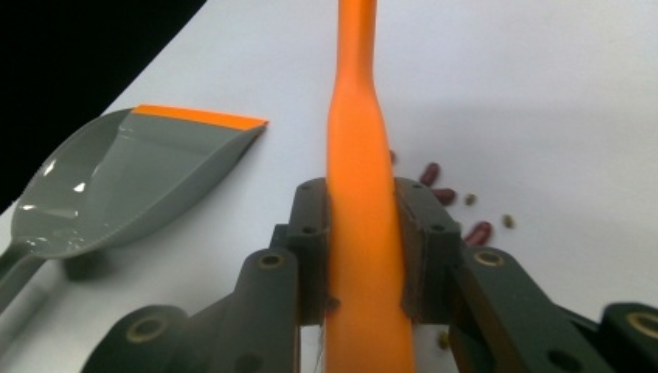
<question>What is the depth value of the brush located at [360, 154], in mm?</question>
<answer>93 millimeters.</answer>
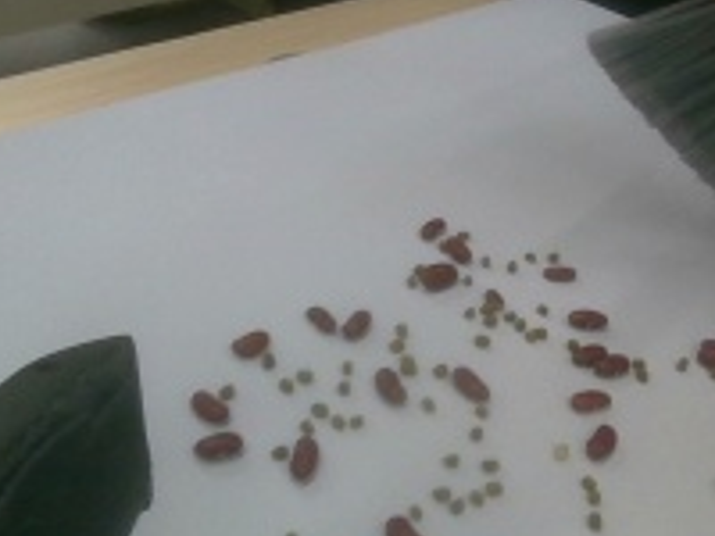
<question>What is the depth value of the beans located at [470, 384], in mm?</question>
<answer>274 millimeters.</answer>
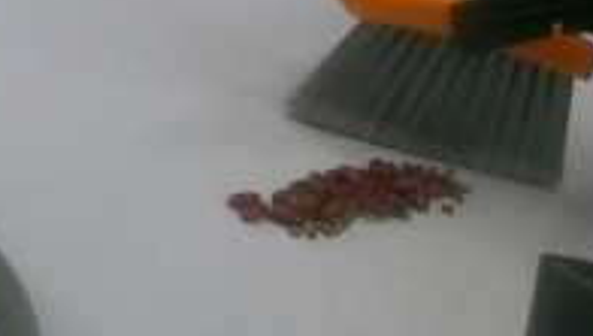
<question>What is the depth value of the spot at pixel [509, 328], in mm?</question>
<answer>268 millimeters.</answer>
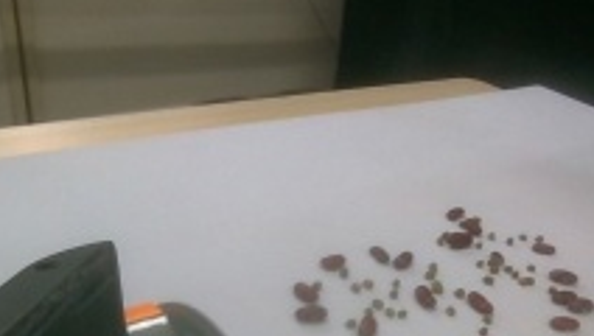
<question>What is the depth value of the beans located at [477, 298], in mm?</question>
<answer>306 millimeters.</answer>
